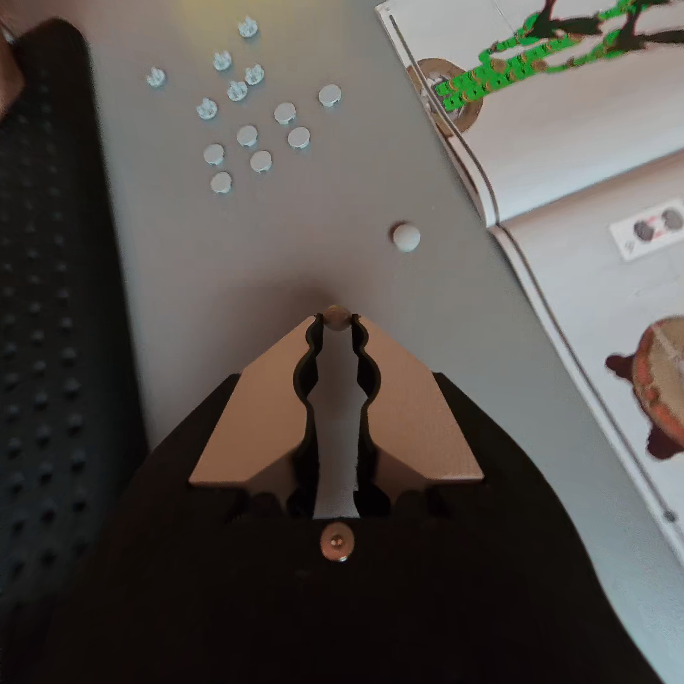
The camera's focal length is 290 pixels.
How far apart are the surface at (480, 376) and the surface at (666, 607) in real space, point to point? Use a full sentence.
Answer:
Measured in 3D, the distance from the surface at (480, 376) to the surface at (666, 607) is 11.6 centimetres.
Would the surface at (480, 376) be more than 7 centimetres from the camera in this shot? Reply YES or NO.
Answer:
YES
Tell me which of the surface at (233, 43) and the surface at (44, 610) is more distant from the lens. Use a full sentence.
Answer:
Of the surface at (233, 43) and the surface at (44, 610), the one sitting further away is the surface at (233, 43).
Which has more distance from the camera: the surface at (104, 297) or the surface at (436, 607)? Use a full sentence.
Answer:
From the camera's viewpoint, the farther of the surface at (436, 607) and the surface at (104, 297) is the surface at (104, 297).
Looking at this photo, what's the depth of the surface at (307, 172)? Use a full sentence.
Answer:
From where the picture was taken, the surface at (307, 172) is about 19.7 centimetres away.
Compute the depth of the surface at (666, 607) in camera coordinates. Use a full sentence.
Answer:
From the lens, the surface at (666, 607) is about 11.9 centimetres away.
